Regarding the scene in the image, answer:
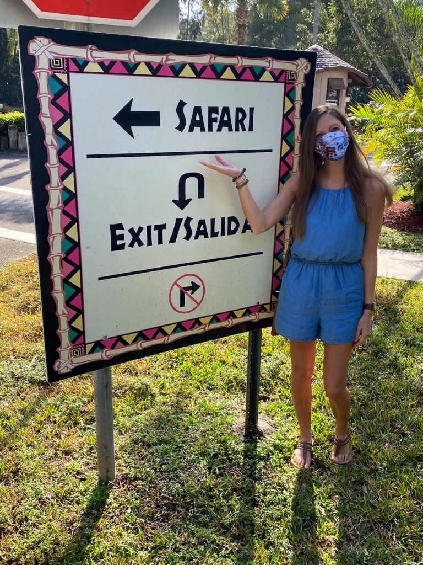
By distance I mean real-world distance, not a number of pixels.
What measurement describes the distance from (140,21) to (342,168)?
44.8 inches

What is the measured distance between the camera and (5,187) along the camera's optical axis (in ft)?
35.9

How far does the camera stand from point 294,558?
226cm

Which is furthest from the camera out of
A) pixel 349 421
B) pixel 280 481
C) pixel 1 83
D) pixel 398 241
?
pixel 1 83

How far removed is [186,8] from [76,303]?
175ft

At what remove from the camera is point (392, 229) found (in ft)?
26.3

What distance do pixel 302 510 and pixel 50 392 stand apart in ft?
6.12

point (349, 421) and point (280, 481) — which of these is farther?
point (349, 421)

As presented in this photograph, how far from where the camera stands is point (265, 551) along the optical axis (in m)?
2.28

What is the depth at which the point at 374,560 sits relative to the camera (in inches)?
88.5

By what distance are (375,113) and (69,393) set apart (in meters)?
7.28

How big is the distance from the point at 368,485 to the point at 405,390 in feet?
3.25

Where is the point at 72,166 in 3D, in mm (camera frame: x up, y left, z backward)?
(440, 531, -1935)

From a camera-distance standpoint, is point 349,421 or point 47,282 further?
point 349,421

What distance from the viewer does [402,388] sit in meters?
3.49

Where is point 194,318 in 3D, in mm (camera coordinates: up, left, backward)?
(-181, 87, -2543)

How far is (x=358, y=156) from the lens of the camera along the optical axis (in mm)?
2463

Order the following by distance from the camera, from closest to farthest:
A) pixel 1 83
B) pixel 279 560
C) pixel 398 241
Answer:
1. pixel 279 560
2. pixel 398 241
3. pixel 1 83

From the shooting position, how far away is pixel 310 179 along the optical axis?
2.48 m

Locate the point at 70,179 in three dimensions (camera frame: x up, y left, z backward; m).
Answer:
(0.40, 0.54, -1.94)

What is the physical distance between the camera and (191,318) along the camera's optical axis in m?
2.53

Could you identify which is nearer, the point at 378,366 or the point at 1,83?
the point at 378,366

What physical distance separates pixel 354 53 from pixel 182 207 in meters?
33.0
